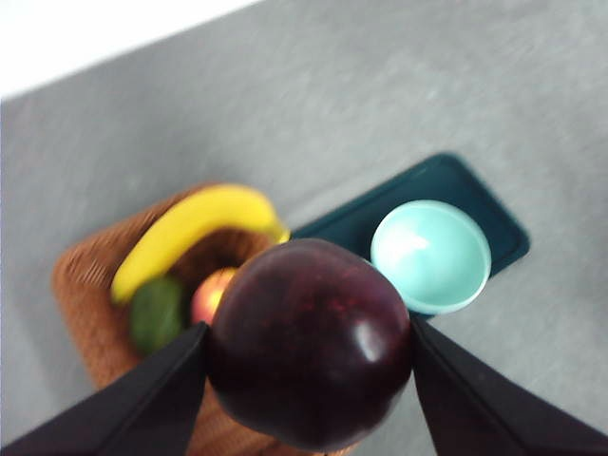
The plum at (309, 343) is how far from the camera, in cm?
10.0
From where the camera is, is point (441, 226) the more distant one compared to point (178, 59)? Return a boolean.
false
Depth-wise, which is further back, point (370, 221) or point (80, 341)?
point (370, 221)
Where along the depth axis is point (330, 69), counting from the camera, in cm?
61.7
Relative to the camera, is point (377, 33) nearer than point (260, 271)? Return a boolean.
false
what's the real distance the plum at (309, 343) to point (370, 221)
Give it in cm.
43.0
